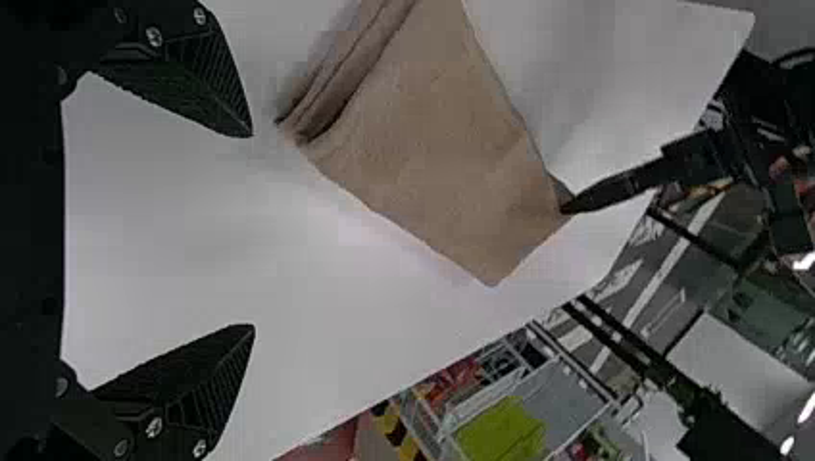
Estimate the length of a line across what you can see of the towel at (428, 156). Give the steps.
Actual span ~ 16.3 cm
Edge pixels: (384, 214), (492, 74)
Span in the image = sqrt((492 - 384)**2 + (214 - 74)**2) = 177 px
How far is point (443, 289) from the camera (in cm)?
57.4
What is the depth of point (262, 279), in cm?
37.4
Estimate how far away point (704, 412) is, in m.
1.78
